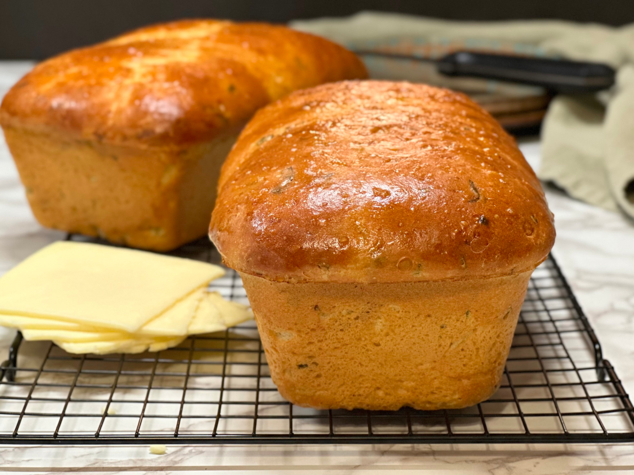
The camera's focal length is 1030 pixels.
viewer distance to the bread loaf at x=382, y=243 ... 0.390 m
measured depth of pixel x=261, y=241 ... 0.398 m
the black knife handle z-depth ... 0.700 m
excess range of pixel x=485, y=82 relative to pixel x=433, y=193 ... 0.323 m
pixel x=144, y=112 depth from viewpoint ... 0.518 m
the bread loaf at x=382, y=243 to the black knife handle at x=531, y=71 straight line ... 0.351 m
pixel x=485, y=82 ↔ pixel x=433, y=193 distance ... 0.344 m
